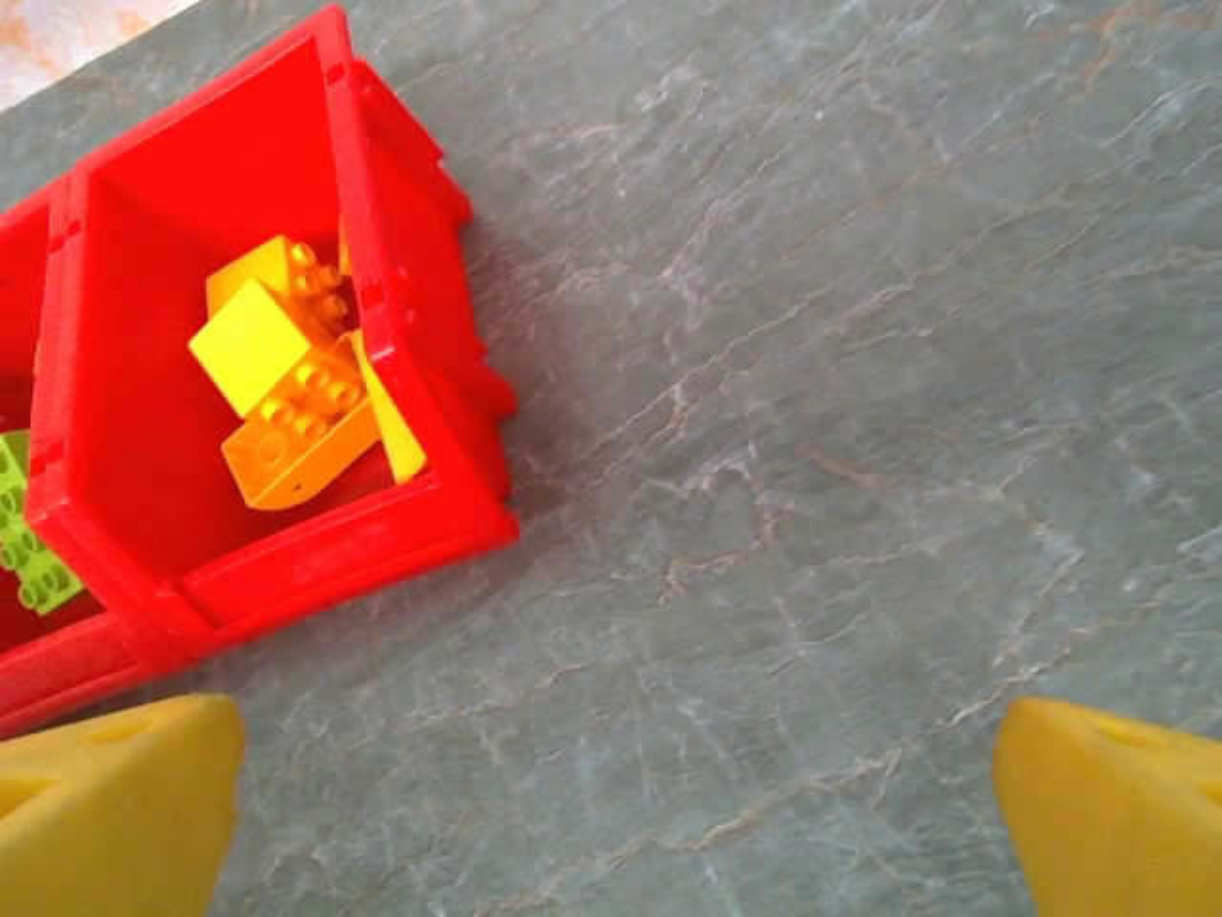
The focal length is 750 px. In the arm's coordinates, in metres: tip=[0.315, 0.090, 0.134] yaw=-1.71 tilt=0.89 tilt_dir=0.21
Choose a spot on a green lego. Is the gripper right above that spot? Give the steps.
Green lego: pixel (48, 583)
Where the gripper would land: (796, 733)
Offset right in the image ≈ -0.250 m
Offset up in the image ≈ 0.050 m
Image right, in the arm's axes = (cos(yaw), sin(yaw)) = (cos(-1.71), sin(-1.71)) = (-0.139, -0.990)
Image up, in the arm's axes = (-sin(yaw), cos(yaw)) = (0.990, -0.139)
Move = offset right · image right + offset up · image up = -0.250 · (-0.139, -0.990) + 0.050 · (0.990, -0.139) = (0.084, 0.241) m
New position = tip + move = (0.315, 0.090) + (0.084, 0.241) = (0.399, 0.331) m
Length of the move = √(0.084² + 0.241²) = 0.255 m
Lined up (within 0.02 m)? 0.255 ≥ 0.02, so no
